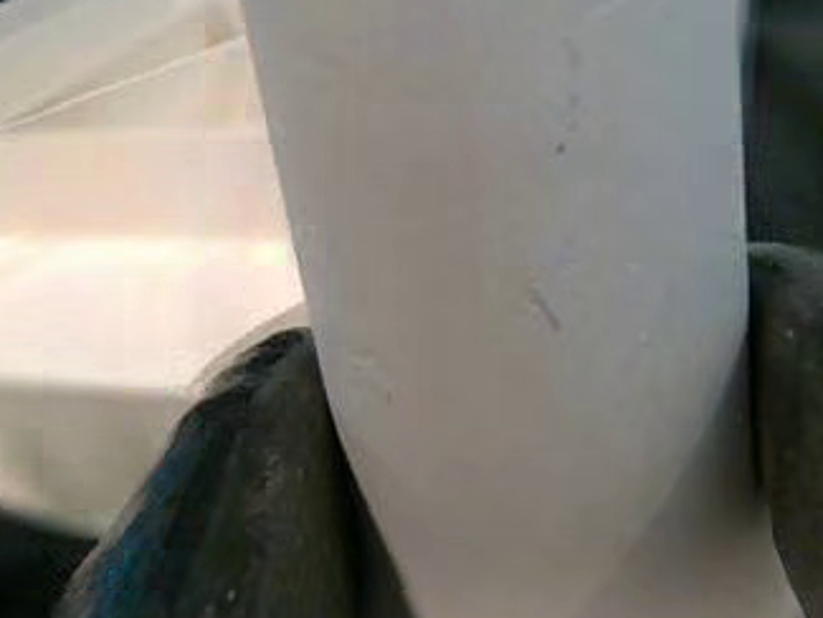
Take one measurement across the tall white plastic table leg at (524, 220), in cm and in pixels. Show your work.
Real size ~ 3.4 cm
Opposite edges: (295, 243), (744, 199)
Size in pixels = sqrt((744 - 295)**2 + (243 - 199)**2) = 451 px
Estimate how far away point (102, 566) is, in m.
0.06
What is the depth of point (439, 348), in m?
0.07
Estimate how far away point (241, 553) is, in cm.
6.5
